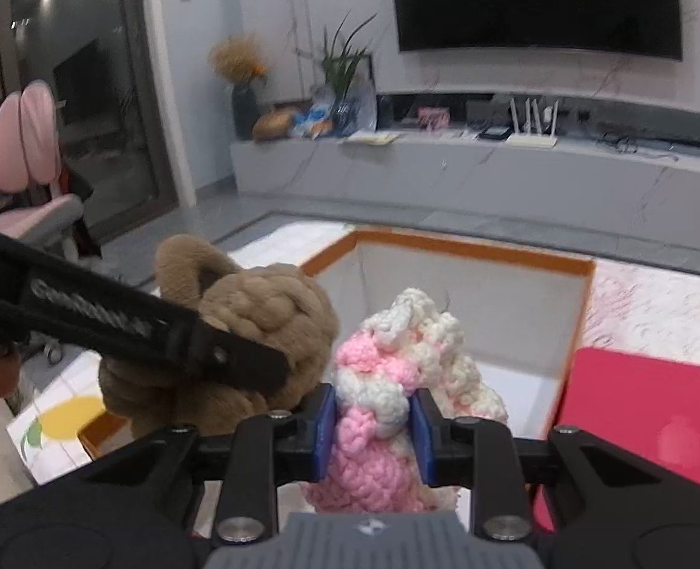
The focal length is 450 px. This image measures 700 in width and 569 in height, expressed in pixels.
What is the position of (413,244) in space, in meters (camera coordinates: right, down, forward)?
(0.053, -0.033, 0.375)

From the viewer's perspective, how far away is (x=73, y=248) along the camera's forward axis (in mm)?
1521

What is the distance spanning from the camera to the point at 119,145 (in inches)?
87.84

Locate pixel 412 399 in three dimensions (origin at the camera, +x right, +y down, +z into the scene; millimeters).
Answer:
(18, 33, 127)

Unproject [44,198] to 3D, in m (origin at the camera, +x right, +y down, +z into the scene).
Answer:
(-1.133, -0.321, 1.391)

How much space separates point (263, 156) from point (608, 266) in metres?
2.08

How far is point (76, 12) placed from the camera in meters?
1.80

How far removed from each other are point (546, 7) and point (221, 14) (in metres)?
1.87

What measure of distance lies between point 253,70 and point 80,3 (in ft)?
3.66

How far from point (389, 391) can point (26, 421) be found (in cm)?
46.3

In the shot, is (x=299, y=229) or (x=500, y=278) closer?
(x=500, y=278)

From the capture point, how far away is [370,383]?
12.7cm

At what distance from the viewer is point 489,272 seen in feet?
1.13

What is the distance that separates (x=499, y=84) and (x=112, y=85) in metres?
1.99

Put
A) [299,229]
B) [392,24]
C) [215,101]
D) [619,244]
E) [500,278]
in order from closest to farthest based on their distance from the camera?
1. [500,278]
2. [299,229]
3. [619,244]
4. [392,24]
5. [215,101]

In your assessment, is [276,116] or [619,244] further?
[276,116]

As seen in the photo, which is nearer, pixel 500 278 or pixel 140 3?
pixel 500 278

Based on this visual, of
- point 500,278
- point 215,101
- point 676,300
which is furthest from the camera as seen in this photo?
point 215,101

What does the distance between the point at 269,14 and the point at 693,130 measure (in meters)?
2.18

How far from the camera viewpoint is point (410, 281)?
391 mm

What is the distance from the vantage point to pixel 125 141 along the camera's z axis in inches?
88.59

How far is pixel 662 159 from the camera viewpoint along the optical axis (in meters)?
1.31

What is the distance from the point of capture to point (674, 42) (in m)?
1.15
